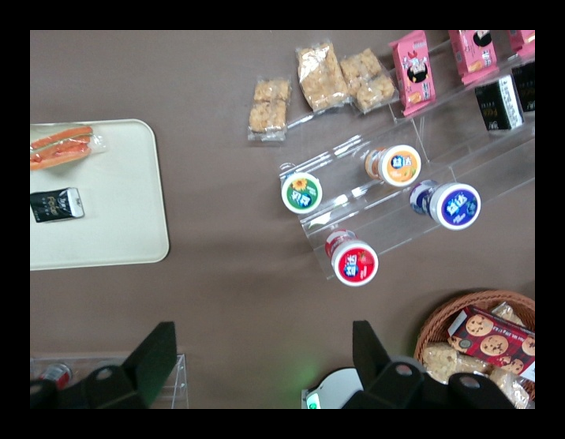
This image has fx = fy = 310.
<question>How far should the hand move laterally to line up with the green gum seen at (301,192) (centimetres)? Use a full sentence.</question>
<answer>The lateral offset of the green gum seen at (301,192) from the gripper fingertips is 3.0 cm to the right.</answer>
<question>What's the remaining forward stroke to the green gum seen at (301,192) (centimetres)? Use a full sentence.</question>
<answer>Projected onto the approach axis, the distance from the fingertips to the green gum seen at (301,192) comes to 26.7 cm.</answer>
